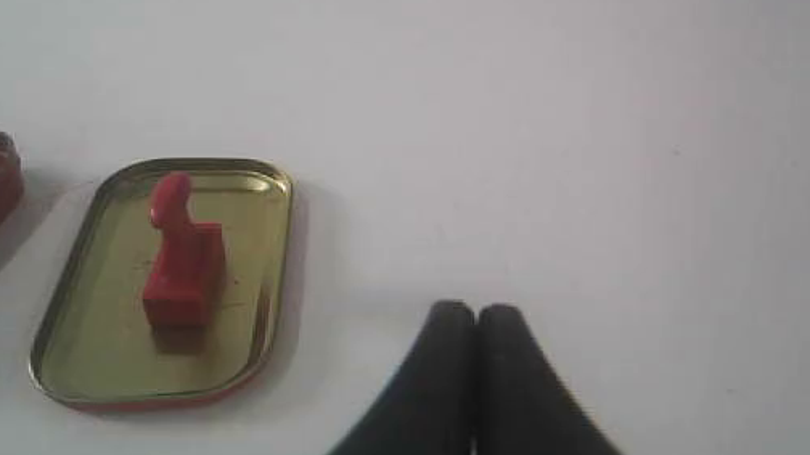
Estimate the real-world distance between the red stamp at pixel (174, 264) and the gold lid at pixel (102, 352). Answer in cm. Around 4.2 cm
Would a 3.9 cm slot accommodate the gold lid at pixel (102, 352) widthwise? No
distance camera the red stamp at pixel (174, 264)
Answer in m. Around 0.319 m
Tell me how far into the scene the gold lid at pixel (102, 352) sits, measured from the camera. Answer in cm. Around 31.0 cm
